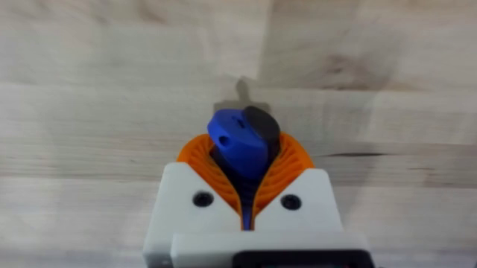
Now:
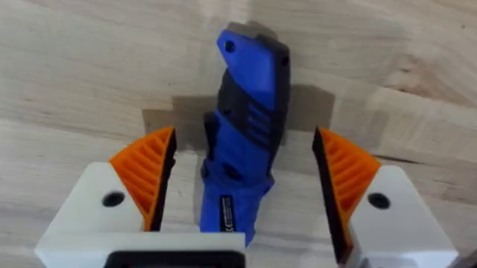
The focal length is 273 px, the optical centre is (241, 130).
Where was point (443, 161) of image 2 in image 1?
[410, 148]
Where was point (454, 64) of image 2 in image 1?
[380, 56]
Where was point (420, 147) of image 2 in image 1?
[381, 138]
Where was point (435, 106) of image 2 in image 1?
[379, 97]
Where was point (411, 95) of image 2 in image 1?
[350, 91]
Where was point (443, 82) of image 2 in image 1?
[376, 73]
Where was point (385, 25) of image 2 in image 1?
[302, 36]
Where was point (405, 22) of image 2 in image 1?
[319, 30]
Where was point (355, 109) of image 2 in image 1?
[302, 113]
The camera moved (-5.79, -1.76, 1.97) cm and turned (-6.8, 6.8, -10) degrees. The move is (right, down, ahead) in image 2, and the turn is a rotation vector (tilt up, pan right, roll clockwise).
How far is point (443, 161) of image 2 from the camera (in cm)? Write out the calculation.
Match in image 1: (410, 148)
Lens distortion: small
Corrected for the turn = (410, 148) rotated by (6.8, -6.8, 10) degrees = (365, 140)
Disparity in x = 365 - 443 = -78 px
Pixels from centre = 365 - 241 = 124 px
Depth = (focal length * move right - pixels from centre * move ahead) / disparity = (273 * (-5.79) - 124 * 1.97) / (-78) = (-1580.67 - 244.28) / (-78) = -1824.95 / (-78) = 23.4 cm
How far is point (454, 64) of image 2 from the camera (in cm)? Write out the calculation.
Match in image 1: (380, 56)
Lens distortion: small
Corrected for the turn = (380, 56) rotated by (6.8, -6.8, 10) degrees = (358, 48)
Disparity in x = 358 - 454 = -96 px
Pixels from centre = 358 - 241 = 117 px
Depth = (focal length * move right - pixels from centre * move ahead) / disparity = (273 * (-5.79) - 117 * 1.97) / (-96) = (-1580.67 - 230.49) / (-96) = -1811.16 / (-96) = 18.9 cm
